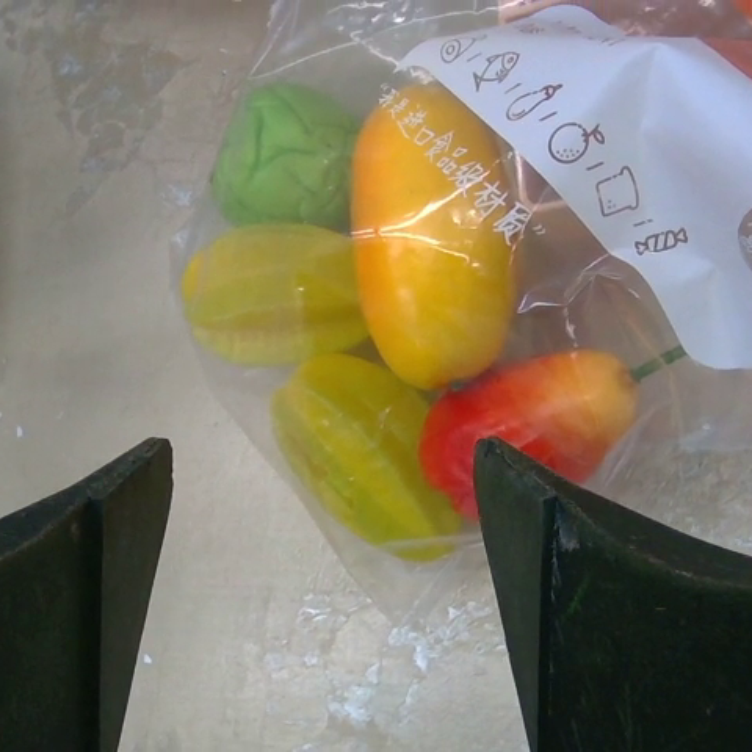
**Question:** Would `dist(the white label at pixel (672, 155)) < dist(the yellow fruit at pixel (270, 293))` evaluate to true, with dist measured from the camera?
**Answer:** Yes

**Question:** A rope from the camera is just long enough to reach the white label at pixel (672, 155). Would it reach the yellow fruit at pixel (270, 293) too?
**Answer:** No

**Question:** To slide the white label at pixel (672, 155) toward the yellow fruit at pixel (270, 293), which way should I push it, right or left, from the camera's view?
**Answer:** Left

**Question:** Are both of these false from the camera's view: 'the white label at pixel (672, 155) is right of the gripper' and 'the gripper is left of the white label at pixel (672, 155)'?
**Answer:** No

